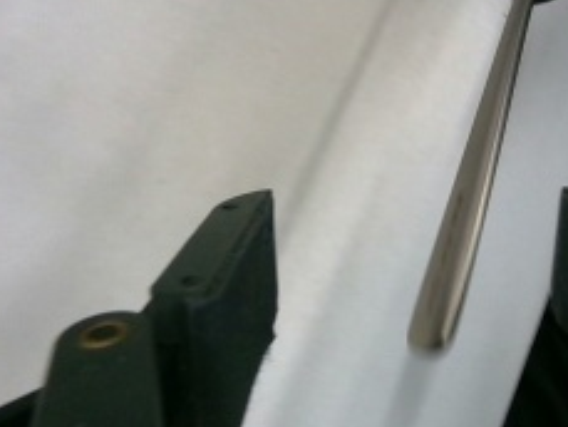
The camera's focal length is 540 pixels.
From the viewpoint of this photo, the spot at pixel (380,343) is 186 millimeters away.
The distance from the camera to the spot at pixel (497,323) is 188 millimeters.
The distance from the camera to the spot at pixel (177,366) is 74 millimeters.
